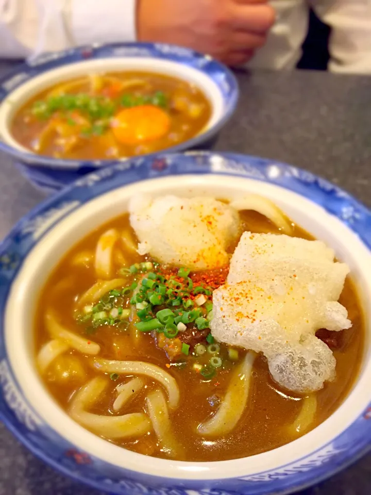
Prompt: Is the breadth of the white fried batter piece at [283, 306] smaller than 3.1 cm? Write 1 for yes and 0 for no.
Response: 0

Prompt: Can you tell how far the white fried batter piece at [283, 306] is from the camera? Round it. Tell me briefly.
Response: It's roughly 35 cm from the lens.

